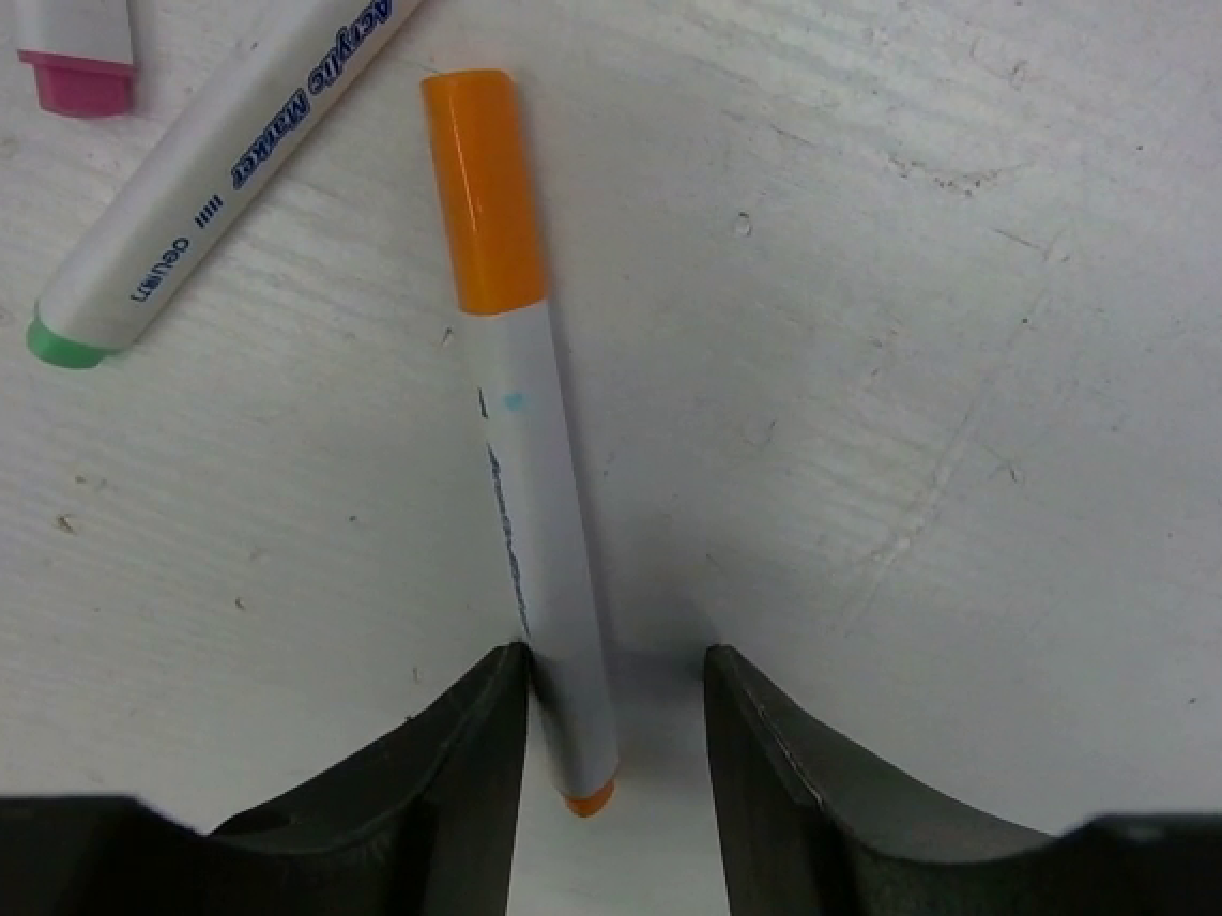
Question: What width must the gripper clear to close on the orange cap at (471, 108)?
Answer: 1.2 centimetres.

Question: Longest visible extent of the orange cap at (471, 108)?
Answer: 3.1 centimetres.

